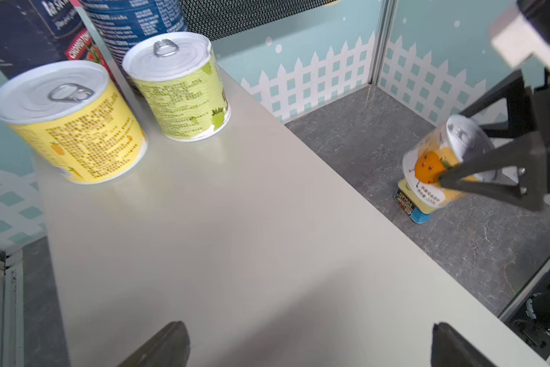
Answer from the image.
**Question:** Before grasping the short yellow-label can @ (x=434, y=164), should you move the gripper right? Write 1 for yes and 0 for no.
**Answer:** 1

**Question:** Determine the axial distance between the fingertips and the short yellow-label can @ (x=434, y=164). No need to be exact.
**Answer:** 18 centimetres

